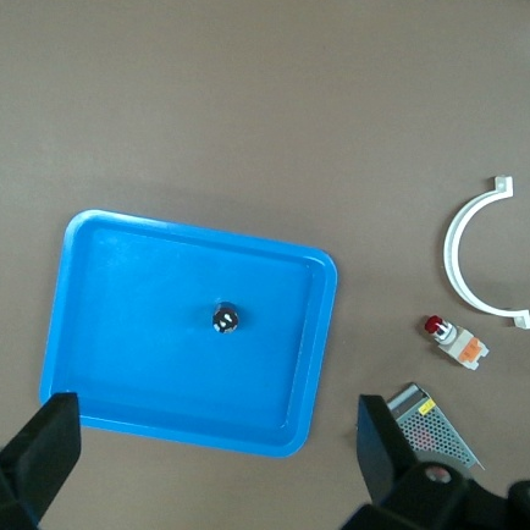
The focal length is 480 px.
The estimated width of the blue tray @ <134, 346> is 33.3 centimetres.
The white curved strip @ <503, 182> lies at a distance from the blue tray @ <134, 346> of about 51.1 centimetres.
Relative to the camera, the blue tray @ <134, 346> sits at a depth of 60.0 centimetres.
